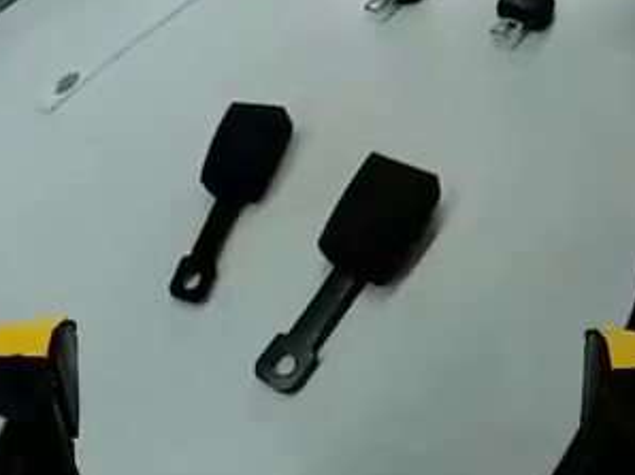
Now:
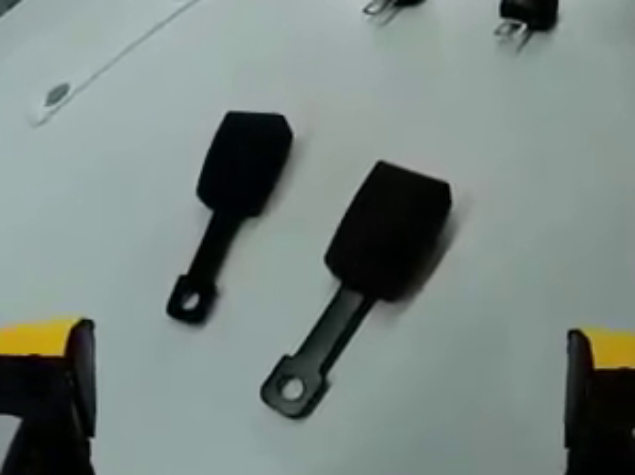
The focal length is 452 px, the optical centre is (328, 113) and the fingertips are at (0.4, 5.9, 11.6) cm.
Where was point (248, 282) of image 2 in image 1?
[247, 264]
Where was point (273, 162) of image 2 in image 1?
[274, 152]
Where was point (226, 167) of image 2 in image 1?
[229, 155]
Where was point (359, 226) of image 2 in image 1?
[352, 215]
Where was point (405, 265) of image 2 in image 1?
[396, 252]
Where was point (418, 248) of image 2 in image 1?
[408, 236]
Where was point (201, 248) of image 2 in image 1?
[203, 231]
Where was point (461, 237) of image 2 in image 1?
[448, 227]
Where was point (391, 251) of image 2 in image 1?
[380, 238]
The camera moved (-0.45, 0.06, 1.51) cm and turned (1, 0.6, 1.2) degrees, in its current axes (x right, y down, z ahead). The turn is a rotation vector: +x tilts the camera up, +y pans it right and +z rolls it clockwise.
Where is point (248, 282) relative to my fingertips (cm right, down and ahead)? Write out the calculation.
Match in image 1: (247, 264)
Lens distortion: small
With the camera's turn undone = (247, 264) rotated by (-1, -0.6, -1.2) degrees = (245, 275)
Shift in y = 275 − 282 = -7 px, too small to triangulate
Estimated depth ≈ 25.7 cm
Right of the camera ≈ -4.8 cm
Down from the camera ≈ 10.2 cm
Offset = (right, down, depth) − fingertips = (-4.8, 10.2, 25.7) − (0.4, 5.9, 11.6) = (-5.2, 4.3, 14.1) cm
Between the fingers? no
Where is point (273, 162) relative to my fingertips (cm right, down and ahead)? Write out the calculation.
Match in image 1: (274, 152)
Lens distortion: small
With the camera's turn undone = (274, 152) rotated by (-1, -0.6, -1.2) degrees = (270, 161)
Shift in x = 270 − 273 = -3 px, too small to triangulate
Estimated depth ≈ 30.8 cm
Right of the camera = (x − centre x) × depth ÷ focal length = (273 − 328) × 30.8 ÷ 452 = -3.7 cm
Down from the camera = (y − centre y) × depth ÷ focal length = (162 − 113) × 30.8 ÷ 452 = 3.3 cm
Offset = (right, down, depth) − fingertips = (-3.7, 3.3, 30.8) − (0.4, 5.9, 11.6) = (-4.1, -2.6, 19.2) cm
Between the fingers? no
